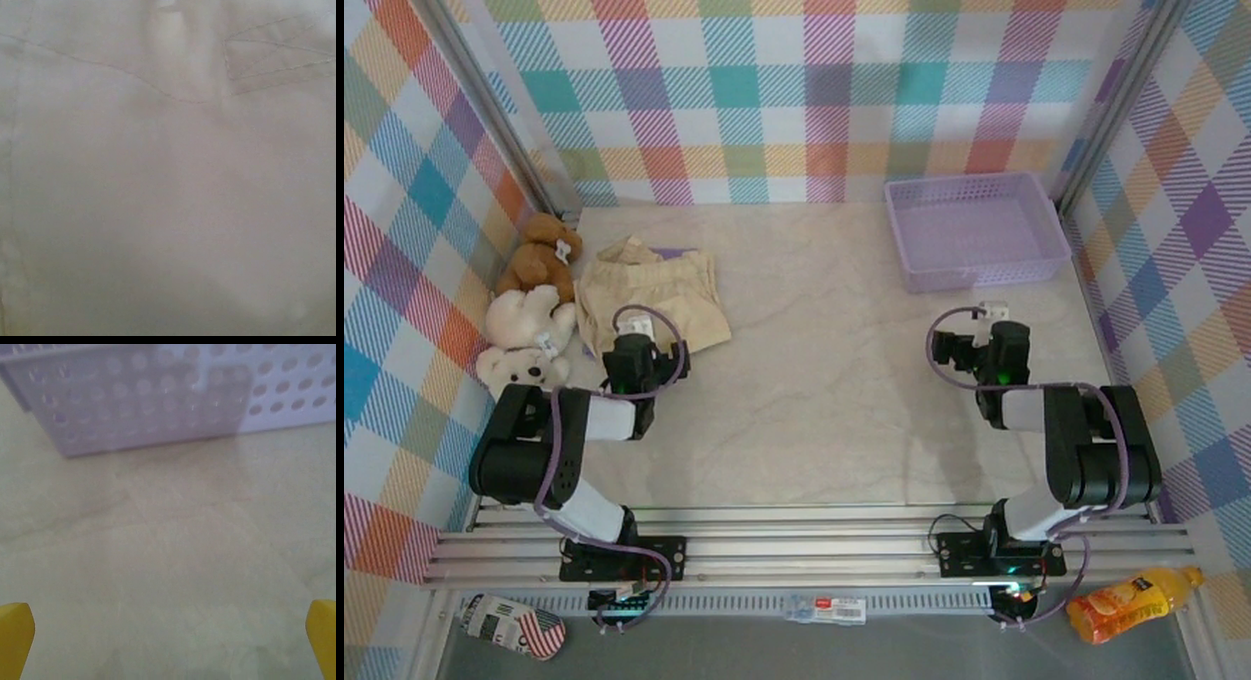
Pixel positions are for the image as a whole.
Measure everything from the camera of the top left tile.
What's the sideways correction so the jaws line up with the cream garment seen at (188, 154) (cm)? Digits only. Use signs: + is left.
-0.1
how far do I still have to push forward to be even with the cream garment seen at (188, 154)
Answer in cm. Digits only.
2.6
